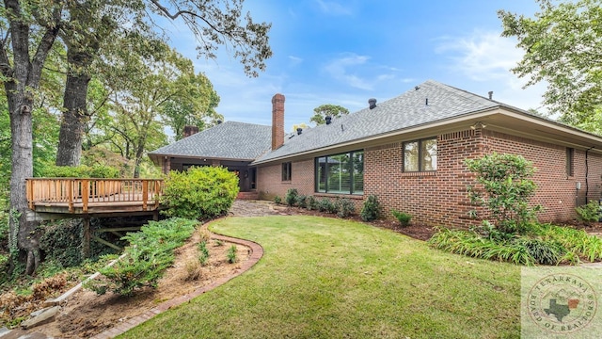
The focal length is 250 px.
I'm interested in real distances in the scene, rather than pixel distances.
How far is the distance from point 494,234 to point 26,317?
26.7 ft

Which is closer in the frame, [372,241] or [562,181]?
[372,241]

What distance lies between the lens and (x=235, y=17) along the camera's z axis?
696 cm

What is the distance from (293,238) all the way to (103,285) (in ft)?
11.7

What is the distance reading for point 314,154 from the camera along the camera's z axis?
1230 cm

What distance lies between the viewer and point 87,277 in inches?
199

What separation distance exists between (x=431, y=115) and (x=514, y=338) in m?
5.79

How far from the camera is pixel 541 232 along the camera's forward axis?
586cm

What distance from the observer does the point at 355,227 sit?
7488mm

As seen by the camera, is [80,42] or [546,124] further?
[80,42]

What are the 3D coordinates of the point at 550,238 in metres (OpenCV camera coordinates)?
(5.18, 1.43, 5.28)

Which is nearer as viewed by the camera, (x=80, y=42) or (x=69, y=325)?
(x=69, y=325)

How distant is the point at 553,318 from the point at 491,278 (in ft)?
3.30

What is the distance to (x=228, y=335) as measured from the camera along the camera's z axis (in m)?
2.45

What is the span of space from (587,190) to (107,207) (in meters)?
17.0

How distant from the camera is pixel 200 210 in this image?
29.2 ft

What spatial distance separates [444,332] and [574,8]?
1681cm

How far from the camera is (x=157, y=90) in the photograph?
2072 centimetres

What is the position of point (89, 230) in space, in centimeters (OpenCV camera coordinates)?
(-758, 218, 914)

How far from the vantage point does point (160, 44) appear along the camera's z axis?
7633 millimetres

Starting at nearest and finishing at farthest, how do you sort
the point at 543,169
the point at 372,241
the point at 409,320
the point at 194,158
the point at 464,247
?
the point at 409,320, the point at 464,247, the point at 372,241, the point at 543,169, the point at 194,158

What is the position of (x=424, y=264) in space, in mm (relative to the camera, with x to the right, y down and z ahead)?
(2062, 1576, 4246)

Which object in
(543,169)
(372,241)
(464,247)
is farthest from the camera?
(543,169)
